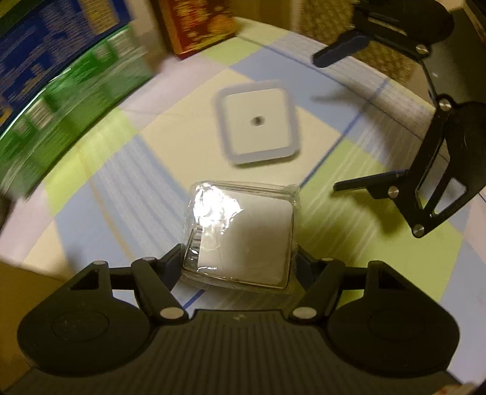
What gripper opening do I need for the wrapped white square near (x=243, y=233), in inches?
2.7 in

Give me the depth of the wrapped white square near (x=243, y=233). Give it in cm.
13.5 cm

